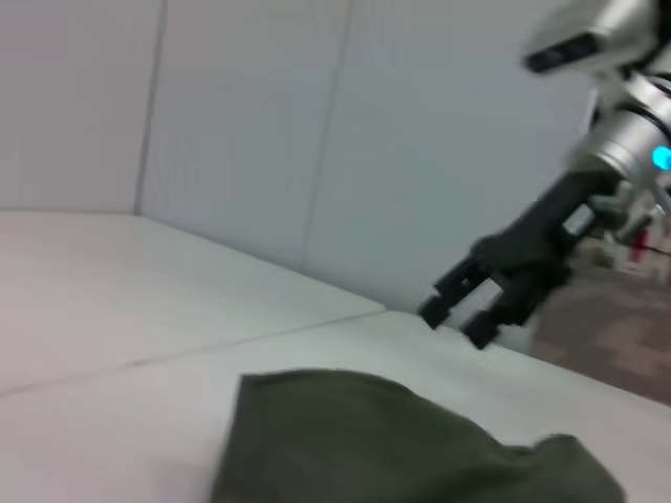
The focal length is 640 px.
Question: How far does the camera sit from the surface at column 76, row 165?
[A] 1645 mm
[B] 1139 mm
Answer: B

Question: How much farther into the scene does the surface at column 399, row 298 lie than the surface at column 127, row 409?
[A] 963 mm
[B] 522 mm
Answer: B

Question: Of the surface at column 201, row 363 and the surface at column 20, row 233, is the latter farther from the camera?
[A] No
[B] Yes
Answer: B

